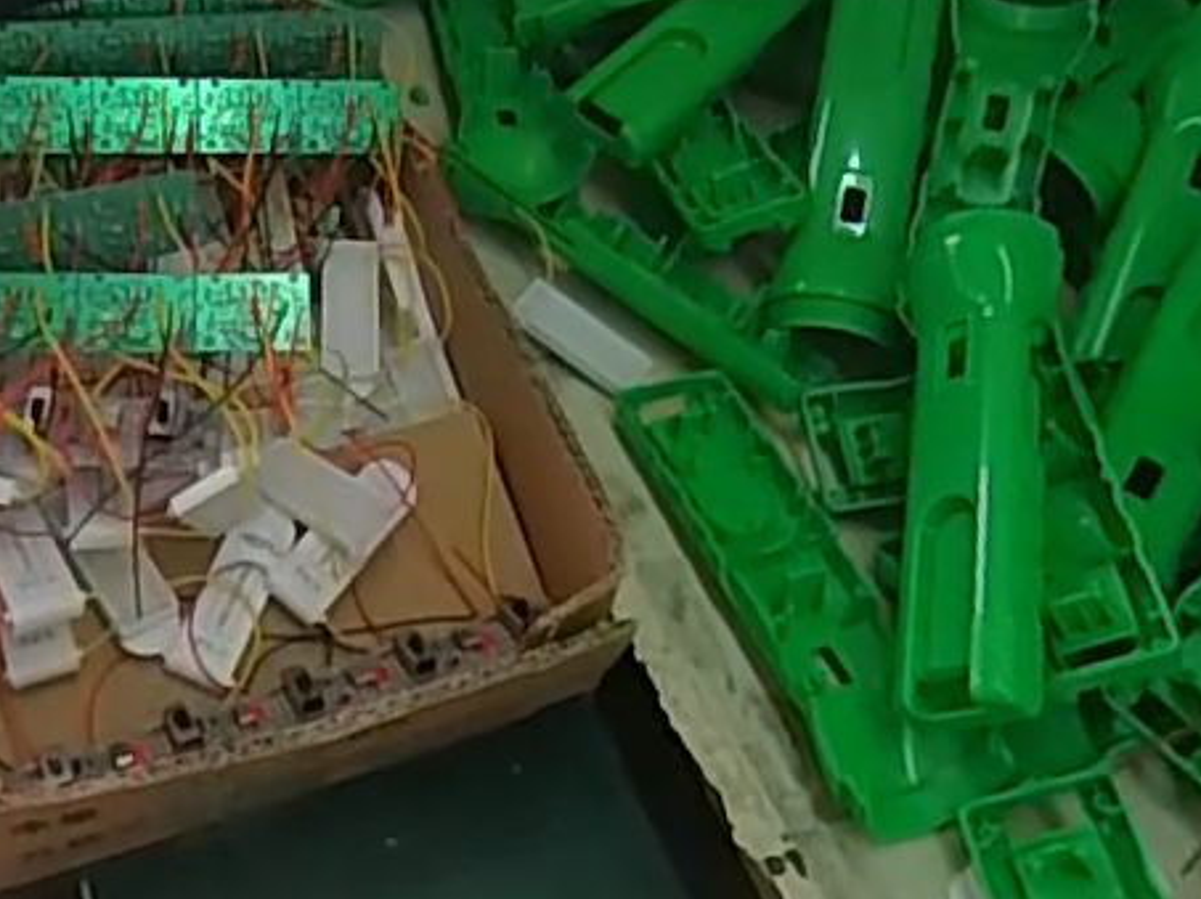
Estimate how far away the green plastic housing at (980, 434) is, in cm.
44.9
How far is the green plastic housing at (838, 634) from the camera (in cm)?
47.0
